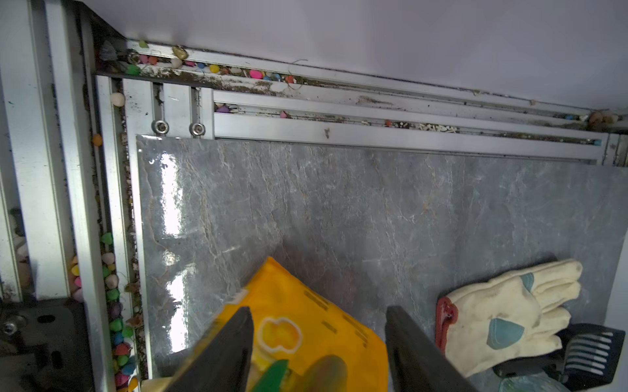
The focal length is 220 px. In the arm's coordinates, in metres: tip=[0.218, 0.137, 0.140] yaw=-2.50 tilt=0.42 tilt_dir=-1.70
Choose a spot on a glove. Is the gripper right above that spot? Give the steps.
Glove: at (509, 316)
Where the gripper would land: (277, 225)
Gap right in the picture ≈ 0.306 m
Gap up in the picture ≈ -0.142 m
Picture right, in the arm's axes = (cos(yaw), sin(yaw)) = (cos(-2.50), sin(-2.50)) = (-0.801, -0.598)
Picture up, in the arm's axes = (-sin(yaw), cos(yaw)) = (0.598, -0.801)
Move = gap right × picture right + gap up × picture up = 0.306 × (-0.801, -0.598) + (-0.142) × (0.598, -0.801) = (-0.330, -0.069) m
Goal = tip + move = (0.218, 0.137) + (-0.330, -0.069) = (-0.112, 0.068) m
Distance to move = √((-0.330)² + (-0.069)²) = 0.337 m
Lined up (within 0.02 m)? 0.337 ≥ 0.02, so no
